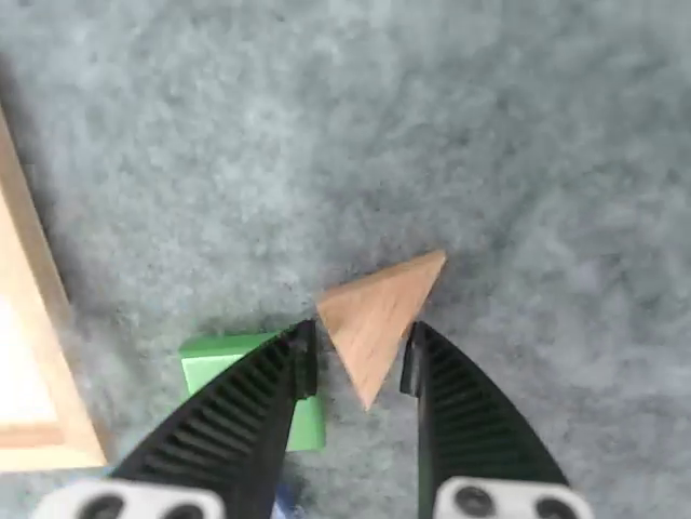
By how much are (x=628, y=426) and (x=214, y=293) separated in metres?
0.124

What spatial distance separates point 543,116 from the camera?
0.109 metres

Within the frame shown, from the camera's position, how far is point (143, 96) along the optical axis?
0.110 m

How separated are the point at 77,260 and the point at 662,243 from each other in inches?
5.79

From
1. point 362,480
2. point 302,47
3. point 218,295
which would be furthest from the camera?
point 362,480

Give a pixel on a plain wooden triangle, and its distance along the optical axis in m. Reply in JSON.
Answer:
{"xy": [379, 314], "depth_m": 0.121}

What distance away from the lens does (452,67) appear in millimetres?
105

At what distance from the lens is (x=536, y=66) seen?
10.4cm

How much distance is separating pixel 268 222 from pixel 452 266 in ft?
0.157

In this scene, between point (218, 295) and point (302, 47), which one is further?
point (218, 295)

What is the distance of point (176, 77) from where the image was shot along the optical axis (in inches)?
4.27

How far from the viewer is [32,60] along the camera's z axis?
0.355 ft

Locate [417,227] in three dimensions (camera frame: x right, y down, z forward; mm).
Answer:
(19, -6, 120)

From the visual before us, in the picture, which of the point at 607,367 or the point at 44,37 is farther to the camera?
the point at 607,367

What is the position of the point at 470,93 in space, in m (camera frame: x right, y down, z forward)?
(0.028, -0.035, 0.107)

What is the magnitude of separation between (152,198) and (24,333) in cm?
5.1

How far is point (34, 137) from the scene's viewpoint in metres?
0.116

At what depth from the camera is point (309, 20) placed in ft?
0.337
